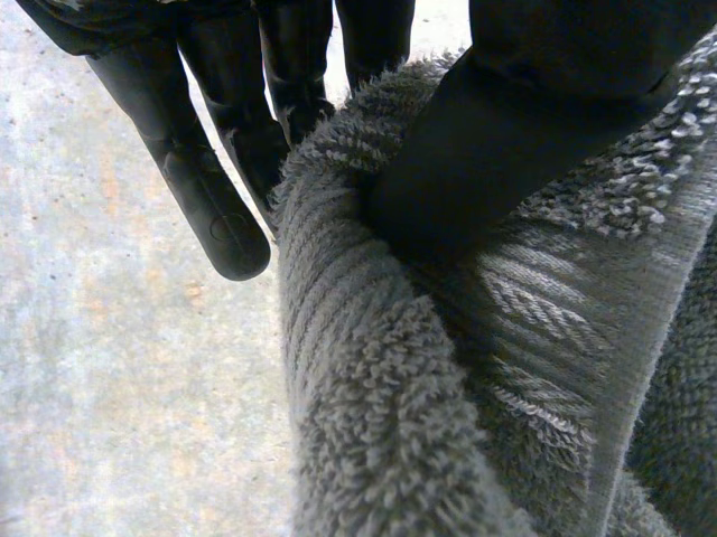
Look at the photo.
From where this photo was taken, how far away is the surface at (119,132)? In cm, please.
68.7 centimetres

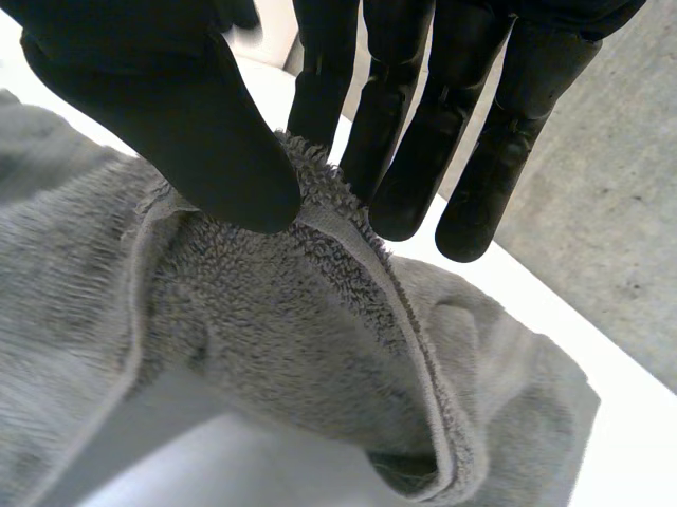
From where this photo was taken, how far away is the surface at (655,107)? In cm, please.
52.1 centimetres

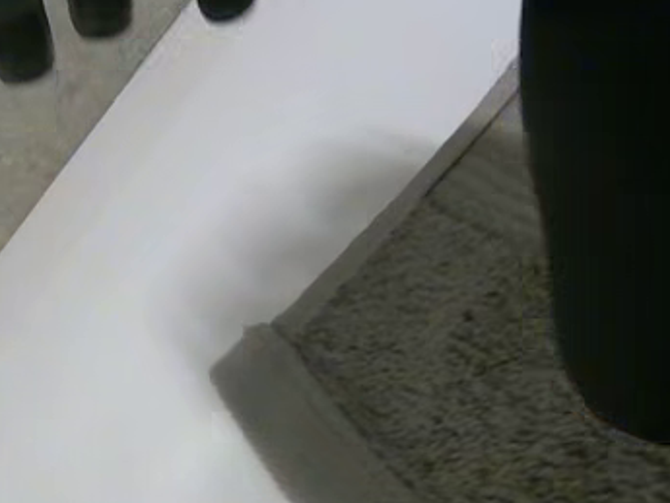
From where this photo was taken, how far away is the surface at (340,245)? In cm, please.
22.1 centimetres

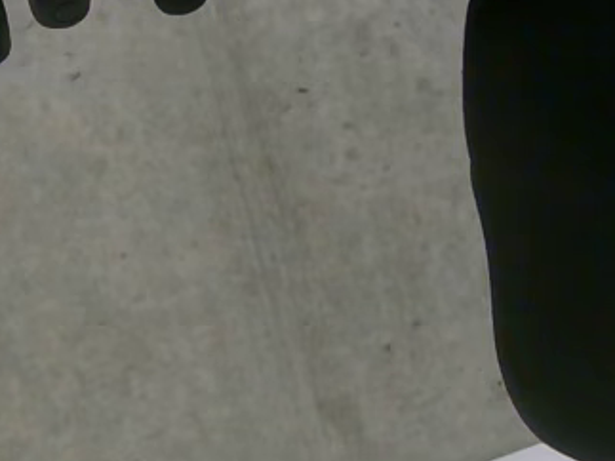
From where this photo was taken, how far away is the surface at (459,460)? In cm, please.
80.3 centimetres

